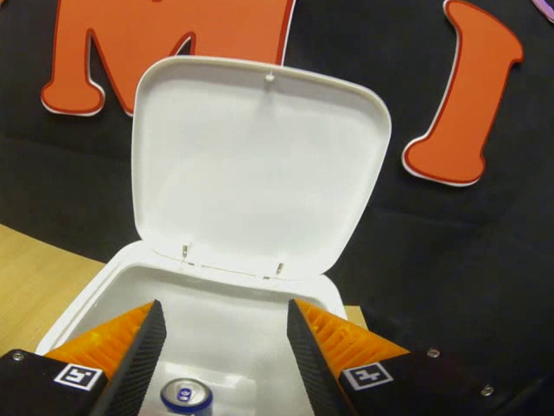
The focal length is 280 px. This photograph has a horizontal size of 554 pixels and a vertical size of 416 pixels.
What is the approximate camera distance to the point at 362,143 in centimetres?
18.7

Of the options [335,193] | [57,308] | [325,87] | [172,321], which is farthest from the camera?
[57,308]

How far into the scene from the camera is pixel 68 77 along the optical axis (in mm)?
239

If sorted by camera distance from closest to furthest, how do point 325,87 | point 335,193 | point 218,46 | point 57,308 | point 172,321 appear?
point 325,87 → point 335,193 → point 218,46 → point 172,321 → point 57,308

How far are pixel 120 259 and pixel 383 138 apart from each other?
239mm

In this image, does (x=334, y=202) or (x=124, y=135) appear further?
(x=124, y=135)

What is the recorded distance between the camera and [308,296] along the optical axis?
245mm

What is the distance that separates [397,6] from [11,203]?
31.45 inches

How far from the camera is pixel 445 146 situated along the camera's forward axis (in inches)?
12.40

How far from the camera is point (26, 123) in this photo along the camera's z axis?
28.0 cm

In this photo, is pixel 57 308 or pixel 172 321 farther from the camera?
pixel 57 308

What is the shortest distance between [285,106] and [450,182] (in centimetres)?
31.4

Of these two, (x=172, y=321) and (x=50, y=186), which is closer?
(x=172, y=321)

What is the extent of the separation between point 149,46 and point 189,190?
0.194 meters

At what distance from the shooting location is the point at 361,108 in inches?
6.75

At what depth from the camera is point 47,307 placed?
35.3 cm

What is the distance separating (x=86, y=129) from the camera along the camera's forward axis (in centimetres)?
29.6

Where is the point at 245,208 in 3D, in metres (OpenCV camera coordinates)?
(-0.025, 0.001, 0.221)

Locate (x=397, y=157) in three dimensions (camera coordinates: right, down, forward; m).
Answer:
(0.158, -0.069, 0.331)

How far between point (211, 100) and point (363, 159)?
0.118 m

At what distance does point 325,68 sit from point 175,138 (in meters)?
0.184

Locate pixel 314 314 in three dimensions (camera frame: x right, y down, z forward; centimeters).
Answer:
(2.1, 6.2, 13.4)

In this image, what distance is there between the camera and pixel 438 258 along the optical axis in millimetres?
460
